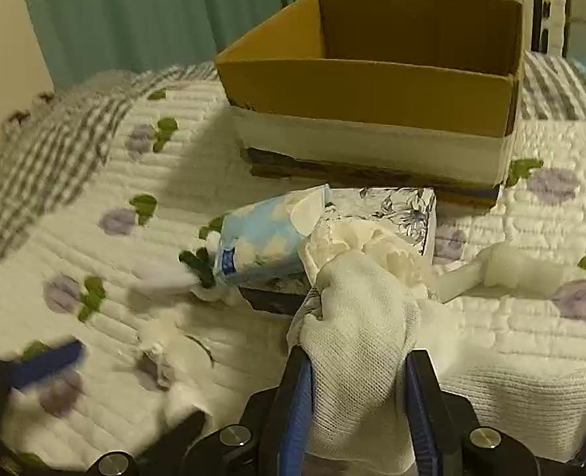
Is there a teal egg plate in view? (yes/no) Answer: no
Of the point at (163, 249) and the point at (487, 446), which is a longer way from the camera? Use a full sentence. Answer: As for the point at (163, 249) and the point at (487, 446), the farther away is the point at (163, 249).
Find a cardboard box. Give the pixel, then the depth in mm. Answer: (369, 77), 236 mm
